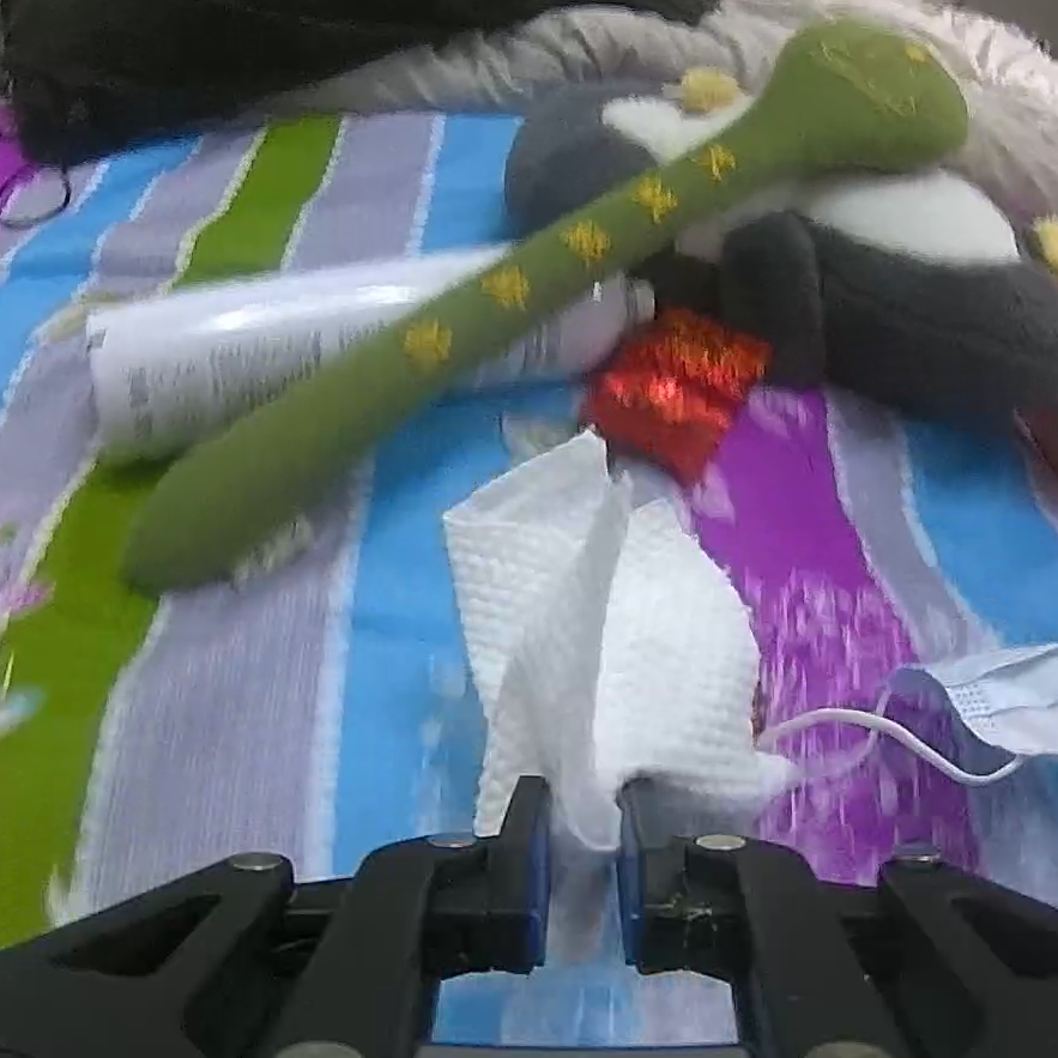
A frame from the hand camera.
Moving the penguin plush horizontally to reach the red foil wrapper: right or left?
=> left
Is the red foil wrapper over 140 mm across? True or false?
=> false
